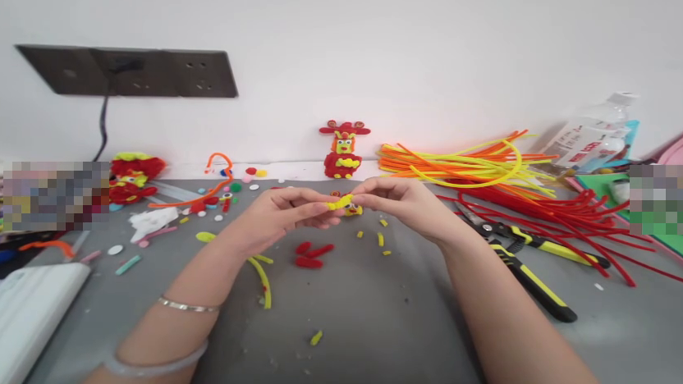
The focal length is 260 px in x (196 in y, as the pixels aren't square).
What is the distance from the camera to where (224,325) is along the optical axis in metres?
0.295

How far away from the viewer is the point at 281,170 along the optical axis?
483 mm

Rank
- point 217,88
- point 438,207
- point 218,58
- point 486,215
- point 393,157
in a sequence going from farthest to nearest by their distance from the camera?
point 393,157
point 486,215
point 217,88
point 218,58
point 438,207

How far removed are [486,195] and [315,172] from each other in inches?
11.45

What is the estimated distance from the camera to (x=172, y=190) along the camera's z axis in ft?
1.433

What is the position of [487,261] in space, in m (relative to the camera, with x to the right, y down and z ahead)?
(0.134, 0.083, 0.257)

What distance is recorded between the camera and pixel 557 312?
30.9cm

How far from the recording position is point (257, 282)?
320 mm

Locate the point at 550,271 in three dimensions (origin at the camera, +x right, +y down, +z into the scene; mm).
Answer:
(258, 127, 351)

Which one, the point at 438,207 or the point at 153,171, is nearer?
the point at 438,207

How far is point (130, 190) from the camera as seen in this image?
0.392 meters

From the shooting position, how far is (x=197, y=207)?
0.391 m

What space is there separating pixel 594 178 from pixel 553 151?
11.1cm

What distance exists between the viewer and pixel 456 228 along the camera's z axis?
263 mm

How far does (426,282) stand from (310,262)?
142 millimetres

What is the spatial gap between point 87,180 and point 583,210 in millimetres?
834

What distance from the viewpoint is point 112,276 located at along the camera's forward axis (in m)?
0.326

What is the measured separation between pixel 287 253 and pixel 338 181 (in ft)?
0.589

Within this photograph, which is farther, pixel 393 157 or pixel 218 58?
pixel 393 157

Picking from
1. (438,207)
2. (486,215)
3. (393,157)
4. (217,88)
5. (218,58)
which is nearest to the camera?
(438,207)

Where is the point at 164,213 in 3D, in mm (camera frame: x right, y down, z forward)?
(-246, 38, 362)

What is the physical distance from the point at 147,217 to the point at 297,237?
0.212 metres

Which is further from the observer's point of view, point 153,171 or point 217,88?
point 153,171
